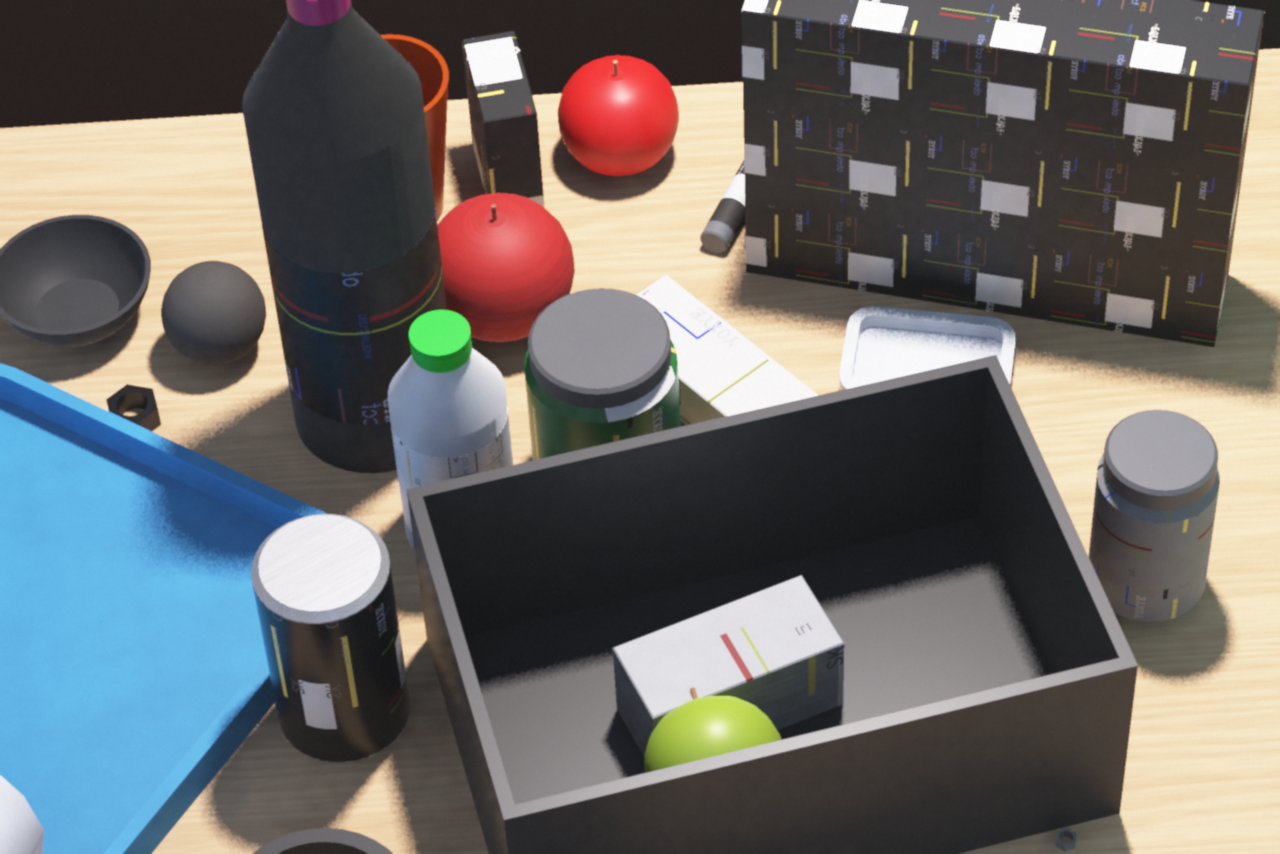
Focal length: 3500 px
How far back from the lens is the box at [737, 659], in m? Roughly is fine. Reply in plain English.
The camera sees the box at [737, 659] at a depth of 1.7 m.
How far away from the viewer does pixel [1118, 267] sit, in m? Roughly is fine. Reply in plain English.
The z-distance from the camera to pixel [1118, 267] is 1.9 m.
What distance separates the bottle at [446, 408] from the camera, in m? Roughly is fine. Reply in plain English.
The camera sees the bottle at [446, 408] at a depth of 1.7 m.
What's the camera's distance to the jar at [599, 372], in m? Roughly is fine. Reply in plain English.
The distance between the lens and the jar at [599, 372] is 1.8 m.
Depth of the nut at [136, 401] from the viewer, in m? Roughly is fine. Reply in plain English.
The estimated depth of the nut at [136, 401] from the camera is 1.9 m.
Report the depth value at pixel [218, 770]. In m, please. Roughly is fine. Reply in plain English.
In camera coordinates, pixel [218, 770] has a depth of 1.7 m.
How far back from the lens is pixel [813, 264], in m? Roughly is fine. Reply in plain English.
The camera is separated from pixel [813, 264] by 1.9 m.
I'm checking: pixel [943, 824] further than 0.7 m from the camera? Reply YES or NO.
YES
